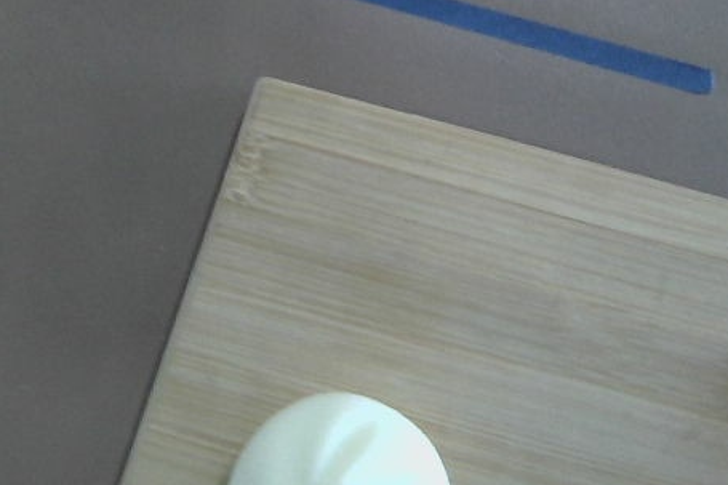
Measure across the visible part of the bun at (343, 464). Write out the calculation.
Actual size ≈ 5.3 cm
Endpoints: (236, 464), (442, 464)
Apparent size = 442 − 236 = 206 px
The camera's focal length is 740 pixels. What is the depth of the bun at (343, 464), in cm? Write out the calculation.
Distance = focal length × actual size ÷ apparent size = 740 × 5.3 ÷ 206 = 19.0 cm
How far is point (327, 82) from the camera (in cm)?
25.0
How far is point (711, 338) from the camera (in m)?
0.217
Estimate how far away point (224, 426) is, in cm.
20.7
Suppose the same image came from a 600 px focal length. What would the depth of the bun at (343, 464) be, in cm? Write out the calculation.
Distance = focal length × actual size ÷ apparent size = 600 × 5.3 ÷ 206 = 15.4 cm
